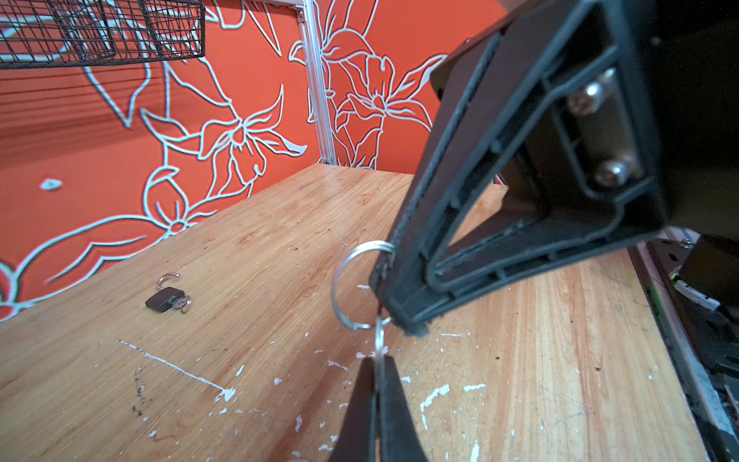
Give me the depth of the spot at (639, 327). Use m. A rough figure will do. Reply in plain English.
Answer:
Along the camera's viewing axis, the spot at (639, 327) is 0.26m out.
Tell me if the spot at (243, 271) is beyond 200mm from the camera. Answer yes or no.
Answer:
Yes
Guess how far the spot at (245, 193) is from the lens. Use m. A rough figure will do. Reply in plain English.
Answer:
In camera coordinates, the spot at (245, 193) has a depth of 0.64m.
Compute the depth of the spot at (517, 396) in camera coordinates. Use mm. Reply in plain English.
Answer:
The spot at (517, 396) is at a depth of 215mm.
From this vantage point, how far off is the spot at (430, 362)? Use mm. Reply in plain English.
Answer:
Measured from the camera, the spot at (430, 362) is 247mm away.
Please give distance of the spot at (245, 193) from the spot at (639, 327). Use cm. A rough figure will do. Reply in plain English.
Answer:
The Euclidean distance from the spot at (245, 193) to the spot at (639, 327) measures 72cm.
